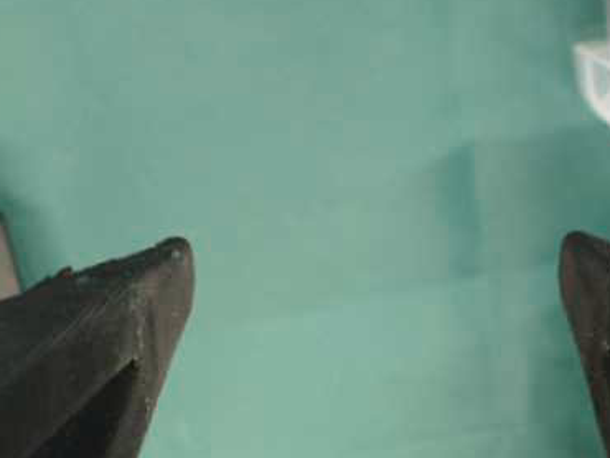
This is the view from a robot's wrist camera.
**Question:** Please tell me whether point <150, 256> or point <370, 420> is farther from the camera.
**Answer:** Point <370, 420>.

**Question:** What's the z-distance of point <487, 358> from the camera?
**Answer:** Roughly 453 mm.

**Question:** Taking depth into account, what's the distance between point <150, 256> and point <241, 158>?
**Answer:** Roughly 268 mm.

**Question:** What distance is point <571, 450> from the camera at?
**Answer:** Roughly 472 mm.

**Question:** Tell me if point <401, 219> is beyond 180 mm from the camera. Reply YES or NO.
**Answer:** YES.

**Question:** What's the depth to point <393, 328>?
**Answer:** Roughly 446 mm.

